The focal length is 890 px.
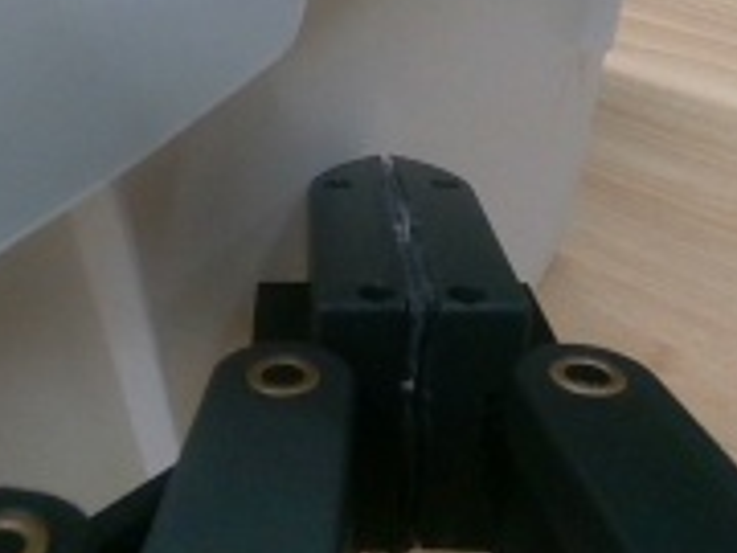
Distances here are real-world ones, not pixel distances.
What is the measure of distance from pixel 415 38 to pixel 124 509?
0.209ft

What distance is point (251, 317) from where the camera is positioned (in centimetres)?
9.7

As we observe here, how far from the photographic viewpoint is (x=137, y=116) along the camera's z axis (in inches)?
2.37

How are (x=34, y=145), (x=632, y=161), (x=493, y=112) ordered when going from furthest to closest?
1. (x=632, y=161)
2. (x=493, y=112)
3. (x=34, y=145)

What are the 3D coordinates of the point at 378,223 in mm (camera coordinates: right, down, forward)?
(1, -5, 90)

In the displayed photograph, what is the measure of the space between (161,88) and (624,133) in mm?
209

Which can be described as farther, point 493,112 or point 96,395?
point 493,112

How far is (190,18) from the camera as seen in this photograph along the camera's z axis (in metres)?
0.061

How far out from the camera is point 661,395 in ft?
0.232

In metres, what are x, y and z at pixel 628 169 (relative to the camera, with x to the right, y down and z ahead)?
(0.068, -0.028, 0.238)

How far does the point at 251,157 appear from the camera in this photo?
3.42 inches

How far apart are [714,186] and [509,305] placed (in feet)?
0.573

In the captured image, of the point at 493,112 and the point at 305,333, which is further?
the point at 493,112

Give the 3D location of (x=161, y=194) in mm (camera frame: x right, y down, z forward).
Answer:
(-19, -7, 78)

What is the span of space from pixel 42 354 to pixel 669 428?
5.1 centimetres

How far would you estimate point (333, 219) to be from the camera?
90mm

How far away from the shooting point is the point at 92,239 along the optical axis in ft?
0.244

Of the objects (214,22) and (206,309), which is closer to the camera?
(214,22)

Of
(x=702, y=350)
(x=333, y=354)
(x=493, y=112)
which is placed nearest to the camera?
(x=333, y=354)

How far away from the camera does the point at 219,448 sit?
6.3 centimetres

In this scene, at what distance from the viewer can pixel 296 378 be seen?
0.073m

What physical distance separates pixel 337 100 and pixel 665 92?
7.62 inches

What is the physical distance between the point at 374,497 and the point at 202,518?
0.028m
